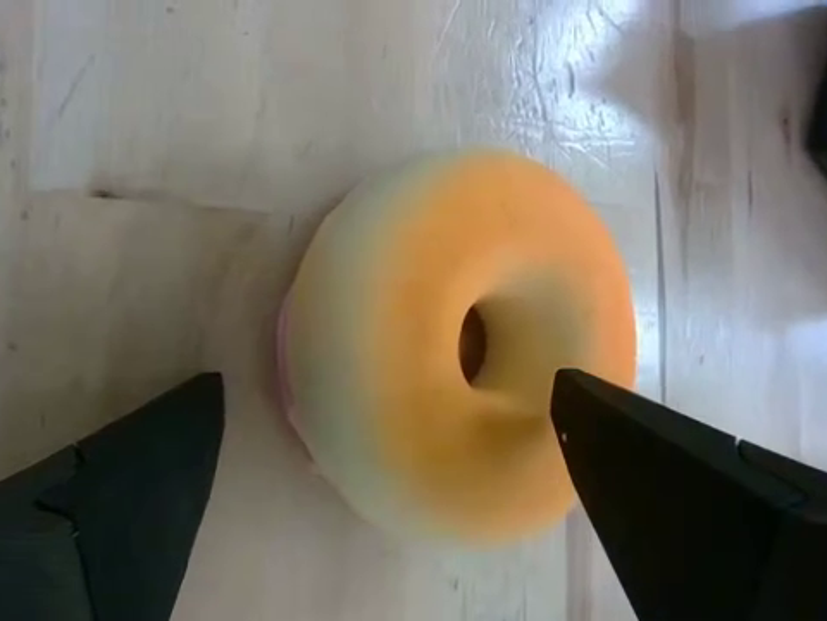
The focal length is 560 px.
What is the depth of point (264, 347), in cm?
11.5
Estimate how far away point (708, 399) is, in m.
0.188
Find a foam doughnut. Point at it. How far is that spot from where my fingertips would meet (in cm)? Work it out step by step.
Where the fingertips would meet: at (406, 404), depth ~ 10.9 cm
Foam doughnut: at (466, 233), depth ~ 10.5 cm
Ahead = object depth - fingertip depth = 10.5 - 10.9 = -0.4 cm
Right of the fingertips ~ 1.1 cm
Down from the fingertips ~ -3.3 cm
Straight-line distance = sqrt(ahead**2 + right**2 + down**2) = sqrt((-0.4)**2 + 1.1**2 + (-3.3)**2) = 3.5 cm
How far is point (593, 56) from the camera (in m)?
0.166
